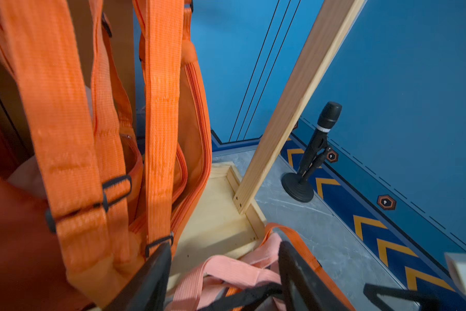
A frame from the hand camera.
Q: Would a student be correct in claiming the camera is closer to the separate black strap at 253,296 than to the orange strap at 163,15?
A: No
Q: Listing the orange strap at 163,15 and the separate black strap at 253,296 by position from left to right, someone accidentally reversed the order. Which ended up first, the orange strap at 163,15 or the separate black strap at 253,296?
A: The separate black strap
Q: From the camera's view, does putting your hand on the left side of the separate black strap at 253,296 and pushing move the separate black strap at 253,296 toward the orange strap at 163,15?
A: No
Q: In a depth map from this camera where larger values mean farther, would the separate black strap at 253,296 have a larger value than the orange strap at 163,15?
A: Yes
